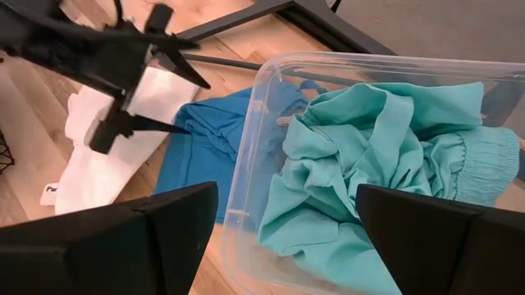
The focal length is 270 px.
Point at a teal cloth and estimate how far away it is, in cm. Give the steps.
Pixel: (394, 135)
Opposite edges: (293, 255), (476, 82)
Apparent size = sqrt((476 - 293)^2 + (255 - 82)^2) = 252 px
Real size ≈ 19.1 cm
Distance from the camera = focal length * real size / apparent size = 270 * 19.1 / 252 = 20.5 cm
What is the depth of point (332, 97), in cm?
22.9
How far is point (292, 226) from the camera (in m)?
0.217
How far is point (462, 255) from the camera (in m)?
0.059
